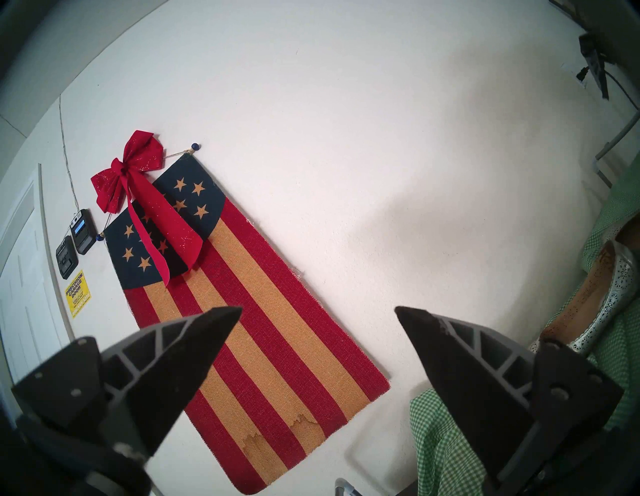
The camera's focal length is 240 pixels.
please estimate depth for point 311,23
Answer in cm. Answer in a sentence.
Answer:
Measured from the camera, point 311,23 is 71.0 centimeters away.
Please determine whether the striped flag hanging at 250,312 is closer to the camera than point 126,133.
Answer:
yep
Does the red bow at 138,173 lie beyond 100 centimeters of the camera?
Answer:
nope
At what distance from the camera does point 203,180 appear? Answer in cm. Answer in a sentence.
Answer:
The distance from the camera to point 203,180 is 57.9 centimeters.
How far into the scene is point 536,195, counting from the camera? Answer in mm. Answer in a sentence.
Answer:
Relative to the camera, point 536,195 sits at a depth of 458 millimeters.
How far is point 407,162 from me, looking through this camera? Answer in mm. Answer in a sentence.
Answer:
Seen from the camera, point 407,162 lies at a depth of 520 millimeters.
